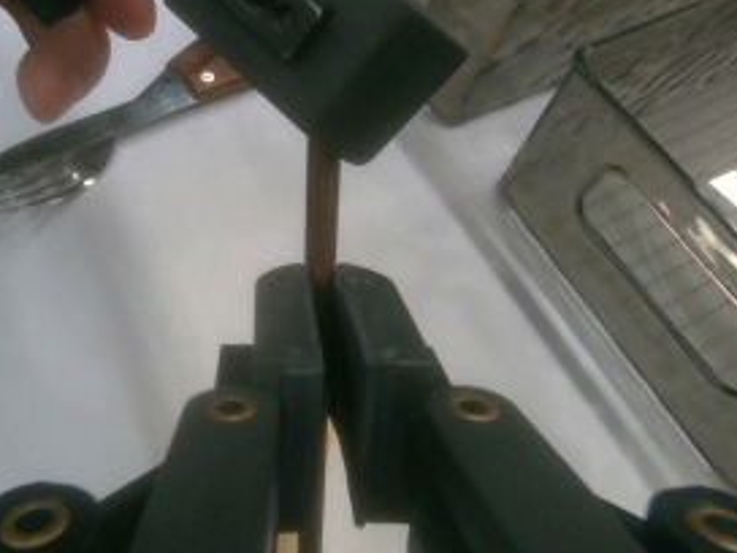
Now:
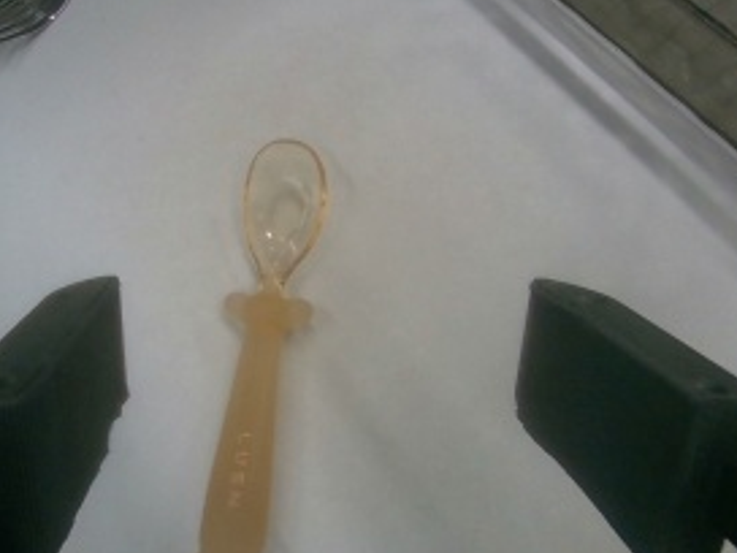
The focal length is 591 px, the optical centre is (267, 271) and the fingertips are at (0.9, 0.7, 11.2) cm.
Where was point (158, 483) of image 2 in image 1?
out of view
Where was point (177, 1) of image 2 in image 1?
[212, 191]
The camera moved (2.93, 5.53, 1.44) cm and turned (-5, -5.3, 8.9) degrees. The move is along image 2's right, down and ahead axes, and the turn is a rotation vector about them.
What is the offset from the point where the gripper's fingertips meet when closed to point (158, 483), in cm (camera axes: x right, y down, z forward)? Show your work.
Match in image 1: out of view, so can't triangulate
Depth by eye ≈ 17.8 cm
Right of the camera = (x - centre x) * depth / focal length = (158 - 267) * 17.8 / 591 = -3.3 cm
Down from the camera = (y - centre y) * depth / focal length = (483 - 271) * 17.8 / 591 = 6.4 cm
Offset = (right, down, depth) - fingertips = (-3.3, 6.4, 17.8) - (0.9, 0.7, 11.2) = (-4.2, 5.7, 6.6) cm
Between the fingers? no
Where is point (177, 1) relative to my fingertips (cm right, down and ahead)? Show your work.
Match in image 1: (212, 191)
Lens distortion: small
Corrected for the turn = (212, 191) rotated by (5, 5.3, -8.9) degrees = (250, 144)
Disparity in y = 144 - 1 = 143 px
Pixels from centre = 144 - 271 = -127 px
Depth = (focal length * move down - pixels from centre * move ahead) / disparity = (591 * 5.53 - (-127) * 1.44) / 143 = (3268.23 - (-182.88)) / 143 = 3451.11 / 143 = 24.1 cm
Right of the camera = (x - centre x) * depth / focal length = (177 - 267) * 24.1 / 591 = -3.7 cm
Down from the camera = (y - centre y) * depth / focal length = (1 - 271) * 24.1 / 591 = -11.0 cm
Offset = (right, down, depth) - fingertips = (-3.7, -11.0, 24.1) - (0.9, 0.7, 11.2) = (-4.6, -11.7, 12.9) cm
Between the fingers? no
